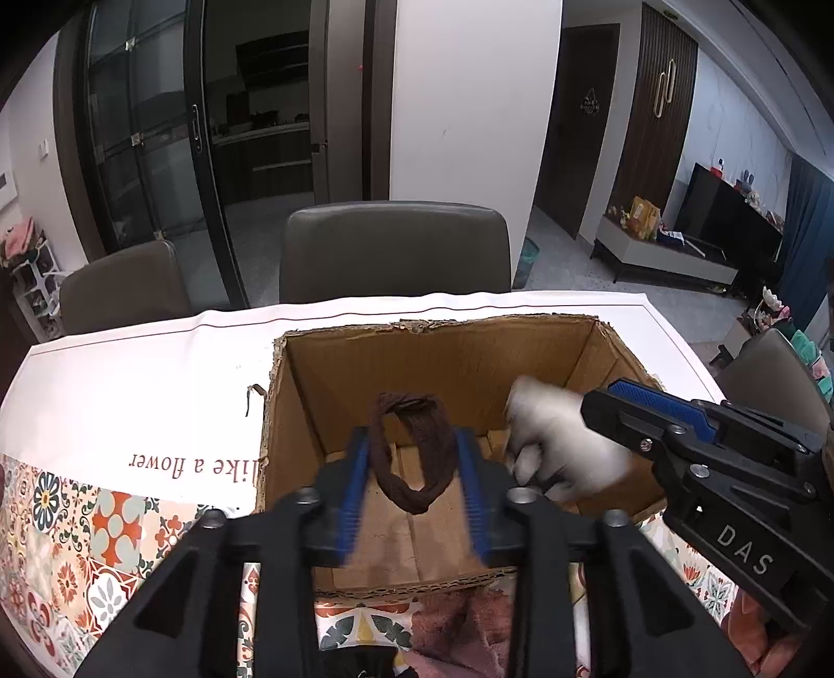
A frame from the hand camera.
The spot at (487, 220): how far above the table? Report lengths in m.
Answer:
0.090 metres
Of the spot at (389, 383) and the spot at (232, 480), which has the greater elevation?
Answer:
The spot at (389, 383)
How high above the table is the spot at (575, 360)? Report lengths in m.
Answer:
0.105 metres
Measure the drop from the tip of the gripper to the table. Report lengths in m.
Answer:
0.158 metres
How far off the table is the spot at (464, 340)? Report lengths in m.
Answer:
0.135 metres
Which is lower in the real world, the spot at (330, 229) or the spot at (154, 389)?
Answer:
The spot at (154, 389)
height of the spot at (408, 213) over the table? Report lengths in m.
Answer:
0.093 metres
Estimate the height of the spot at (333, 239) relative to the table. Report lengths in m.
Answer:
0.063 metres
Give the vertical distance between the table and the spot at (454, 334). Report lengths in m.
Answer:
0.141 metres
